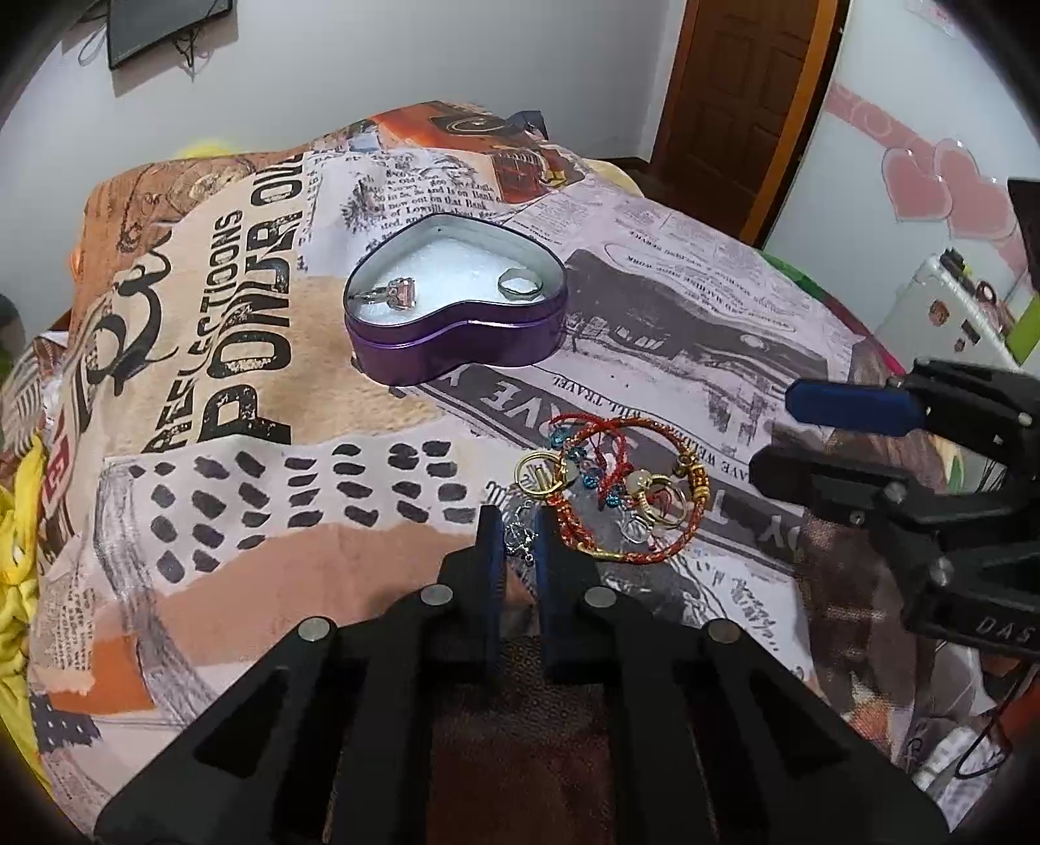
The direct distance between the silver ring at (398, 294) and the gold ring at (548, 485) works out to eleven centimetres.
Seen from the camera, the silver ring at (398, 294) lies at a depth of seventeen centimetres.
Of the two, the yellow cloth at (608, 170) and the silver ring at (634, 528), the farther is the yellow cloth.
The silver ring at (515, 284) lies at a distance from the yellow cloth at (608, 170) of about forty-three centimetres.
